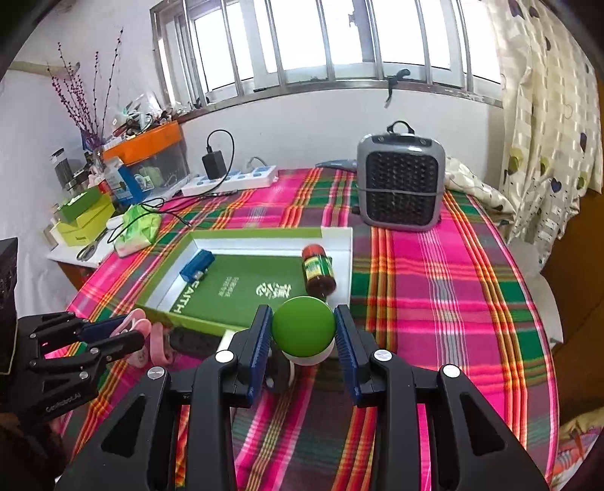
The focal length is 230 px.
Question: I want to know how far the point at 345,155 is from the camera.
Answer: approx. 63.3 cm

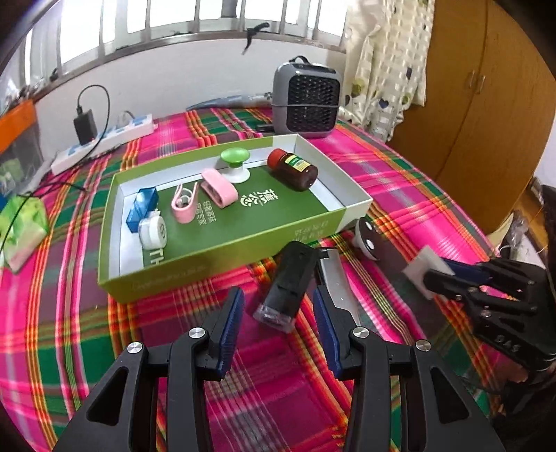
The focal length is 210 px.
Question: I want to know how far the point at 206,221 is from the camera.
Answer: approx. 19.5 cm

